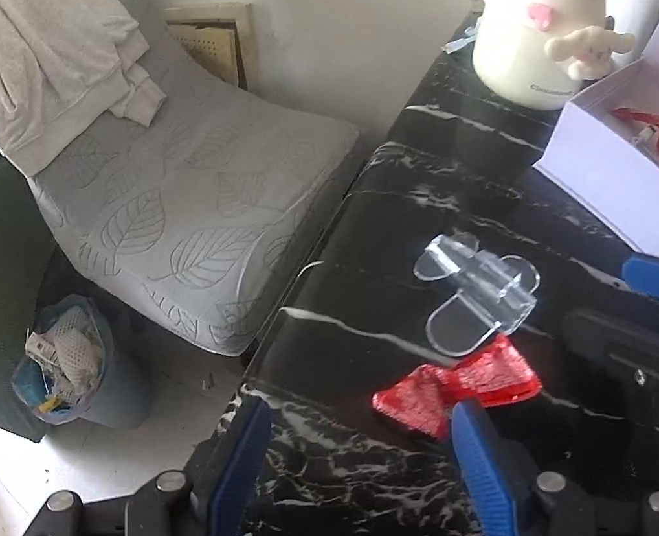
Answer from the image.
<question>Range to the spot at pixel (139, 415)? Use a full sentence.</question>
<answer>The spot at pixel (139, 415) has a depth from the camera of 81.7 cm.</answer>
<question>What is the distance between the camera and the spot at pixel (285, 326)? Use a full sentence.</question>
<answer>From the lens, the spot at pixel (285, 326) is about 18.6 cm away.</answer>
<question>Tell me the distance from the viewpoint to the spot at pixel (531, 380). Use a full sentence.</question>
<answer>From the viewpoint of this photo, the spot at pixel (531, 380) is 14.1 cm away.</answer>
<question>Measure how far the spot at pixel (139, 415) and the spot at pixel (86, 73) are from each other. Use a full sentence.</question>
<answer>The segment joining the spot at pixel (139, 415) and the spot at pixel (86, 73) has a length of 73.1 cm.</answer>
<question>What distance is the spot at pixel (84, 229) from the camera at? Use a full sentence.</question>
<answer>The spot at pixel (84, 229) has a depth from the camera of 55.4 cm.</answer>
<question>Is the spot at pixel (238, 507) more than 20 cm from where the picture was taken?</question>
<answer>no</answer>
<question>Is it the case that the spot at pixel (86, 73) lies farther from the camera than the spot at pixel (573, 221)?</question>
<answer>yes</answer>
